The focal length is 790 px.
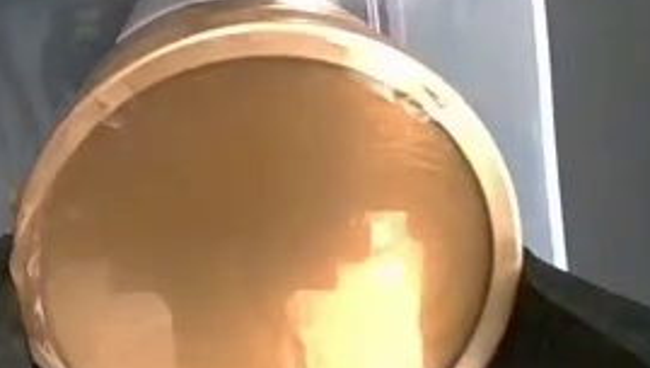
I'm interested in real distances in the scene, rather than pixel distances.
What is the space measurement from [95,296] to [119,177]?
0.56 inches

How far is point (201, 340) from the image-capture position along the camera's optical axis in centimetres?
8.9

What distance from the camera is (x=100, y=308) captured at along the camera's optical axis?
87 mm

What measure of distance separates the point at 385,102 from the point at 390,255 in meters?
0.017

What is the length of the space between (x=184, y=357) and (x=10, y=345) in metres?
0.020

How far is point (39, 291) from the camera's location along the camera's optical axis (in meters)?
0.086

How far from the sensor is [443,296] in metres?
0.091

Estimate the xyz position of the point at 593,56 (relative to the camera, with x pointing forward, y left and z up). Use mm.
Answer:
(216, -68, 33)

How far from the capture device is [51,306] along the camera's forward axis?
0.283 ft

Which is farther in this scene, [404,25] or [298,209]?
[404,25]

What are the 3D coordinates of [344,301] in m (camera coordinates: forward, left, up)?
(0.090, -0.002, -0.013)

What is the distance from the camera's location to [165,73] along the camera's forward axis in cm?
8.1

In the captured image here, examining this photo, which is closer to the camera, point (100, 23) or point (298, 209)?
point (298, 209)

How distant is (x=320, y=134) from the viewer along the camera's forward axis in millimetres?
86

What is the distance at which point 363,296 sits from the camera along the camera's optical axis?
90mm

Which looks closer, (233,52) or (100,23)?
(233,52)

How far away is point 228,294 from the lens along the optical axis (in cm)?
8.9

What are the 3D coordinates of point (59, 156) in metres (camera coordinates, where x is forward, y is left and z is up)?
(0.082, 0.029, 0.003)

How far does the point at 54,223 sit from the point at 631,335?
0.195 feet

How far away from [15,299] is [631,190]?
0.182 metres
